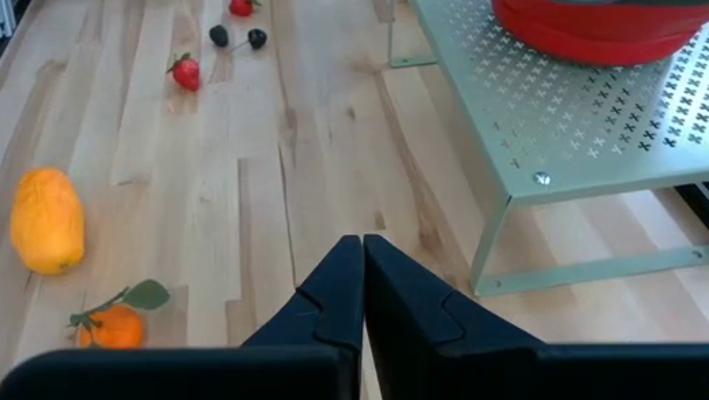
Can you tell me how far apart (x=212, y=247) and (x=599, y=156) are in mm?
304

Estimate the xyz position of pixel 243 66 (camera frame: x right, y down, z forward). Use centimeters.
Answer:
(-13.9, -16.7, 54.2)

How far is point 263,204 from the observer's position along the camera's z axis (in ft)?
1.37

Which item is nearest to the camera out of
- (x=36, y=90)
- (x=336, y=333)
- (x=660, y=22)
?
(x=336, y=333)

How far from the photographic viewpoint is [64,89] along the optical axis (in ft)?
1.70

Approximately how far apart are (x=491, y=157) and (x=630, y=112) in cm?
10.3

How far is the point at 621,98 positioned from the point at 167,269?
369 millimetres

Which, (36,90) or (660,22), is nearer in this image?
(660,22)

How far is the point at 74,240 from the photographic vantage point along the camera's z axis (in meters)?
0.36

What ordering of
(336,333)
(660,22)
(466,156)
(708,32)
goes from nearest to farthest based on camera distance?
1. (336,333)
2. (660,22)
3. (708,32)
4. (466,156)

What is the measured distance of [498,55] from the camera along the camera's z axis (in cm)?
33.2

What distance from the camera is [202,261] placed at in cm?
38.0

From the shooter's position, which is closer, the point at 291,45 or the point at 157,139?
the point at 157,139

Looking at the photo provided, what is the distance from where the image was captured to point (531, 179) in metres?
0.26

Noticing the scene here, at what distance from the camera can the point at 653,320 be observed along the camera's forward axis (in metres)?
0.35

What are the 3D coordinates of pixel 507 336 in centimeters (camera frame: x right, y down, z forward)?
(2.1, 1.9, 6.3)

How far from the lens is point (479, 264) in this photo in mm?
339

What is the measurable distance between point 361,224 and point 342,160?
0.258 feet

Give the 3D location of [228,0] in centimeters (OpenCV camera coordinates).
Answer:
(-18.8, -29.6, 63.7)

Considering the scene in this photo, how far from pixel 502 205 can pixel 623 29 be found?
5.05 inches

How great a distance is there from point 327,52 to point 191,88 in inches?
6.85

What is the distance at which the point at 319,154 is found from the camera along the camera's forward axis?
1.488ft

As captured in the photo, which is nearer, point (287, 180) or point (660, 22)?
point (660, 22)
